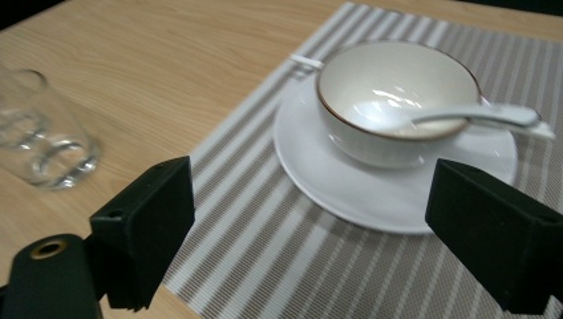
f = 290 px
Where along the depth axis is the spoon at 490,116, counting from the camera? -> Roughly 19.1 centimeters.
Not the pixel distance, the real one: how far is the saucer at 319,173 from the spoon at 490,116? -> roughly 12.8 centimeters
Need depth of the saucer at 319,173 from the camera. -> The camera is 24.7 centimeters from the saucer at 319,173.
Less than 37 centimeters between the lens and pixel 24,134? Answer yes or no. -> Yes
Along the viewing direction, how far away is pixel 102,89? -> It's roughly 35.8 centimeters from the lens.
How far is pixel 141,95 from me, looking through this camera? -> Roughly 34.4 centimeters from the viewpoint.
